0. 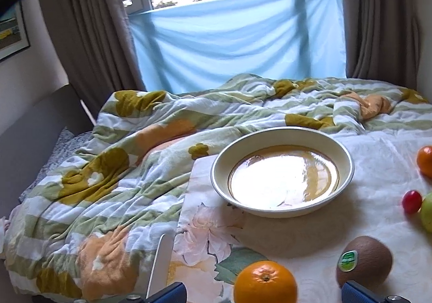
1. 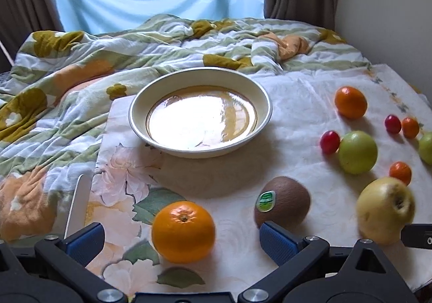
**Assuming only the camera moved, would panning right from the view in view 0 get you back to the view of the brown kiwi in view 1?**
yes

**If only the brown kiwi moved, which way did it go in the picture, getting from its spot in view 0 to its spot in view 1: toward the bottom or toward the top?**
toward the top

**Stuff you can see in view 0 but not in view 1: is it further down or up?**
up

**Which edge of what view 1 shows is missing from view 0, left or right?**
right

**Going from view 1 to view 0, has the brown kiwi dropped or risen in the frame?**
dropped

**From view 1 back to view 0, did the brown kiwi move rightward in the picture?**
yes

